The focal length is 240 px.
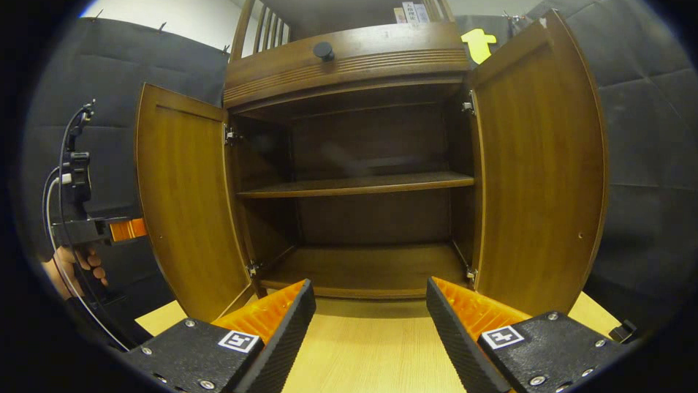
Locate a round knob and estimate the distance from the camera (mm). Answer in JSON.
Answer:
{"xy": [323, 50], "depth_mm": 366}

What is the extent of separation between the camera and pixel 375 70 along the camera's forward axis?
15.19 inches

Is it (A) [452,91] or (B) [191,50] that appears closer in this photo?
(A) [452,91]

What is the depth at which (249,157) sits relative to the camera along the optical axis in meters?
0.591

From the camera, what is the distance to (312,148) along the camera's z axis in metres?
0.823

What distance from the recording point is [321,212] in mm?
874

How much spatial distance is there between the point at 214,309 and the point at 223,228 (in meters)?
0.214

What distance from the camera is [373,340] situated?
438 millimetres

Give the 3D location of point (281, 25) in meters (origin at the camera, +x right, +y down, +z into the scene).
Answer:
(-0.291, -0.755, 0.670)

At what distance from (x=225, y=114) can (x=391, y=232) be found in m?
0.673

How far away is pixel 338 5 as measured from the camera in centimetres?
60.5

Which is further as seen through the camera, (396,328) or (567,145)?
(396,328)

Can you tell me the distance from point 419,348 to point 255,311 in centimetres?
44.7

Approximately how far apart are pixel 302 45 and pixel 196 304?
0.664 metres

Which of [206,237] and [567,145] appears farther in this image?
[206,237]

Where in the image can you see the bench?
[367,361]

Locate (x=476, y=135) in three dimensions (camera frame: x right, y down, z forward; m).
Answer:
(0.232, -0.122, 0.368)

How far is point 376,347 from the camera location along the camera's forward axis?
41.0 cm

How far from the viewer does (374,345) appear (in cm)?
41.8
